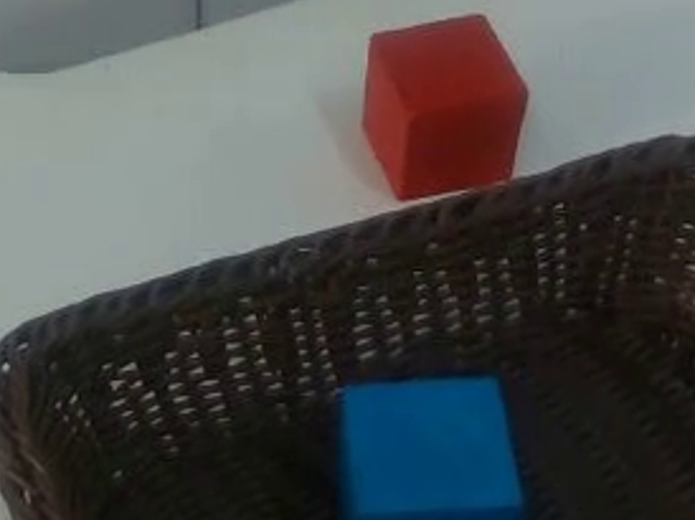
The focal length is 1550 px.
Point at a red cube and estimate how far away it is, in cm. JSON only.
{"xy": [445, 105], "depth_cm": 60.2}
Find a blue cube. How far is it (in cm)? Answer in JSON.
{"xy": [429, 483], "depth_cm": 46.8}
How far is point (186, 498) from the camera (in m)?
0.54
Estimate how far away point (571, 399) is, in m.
0.55
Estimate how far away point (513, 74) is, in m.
0.61
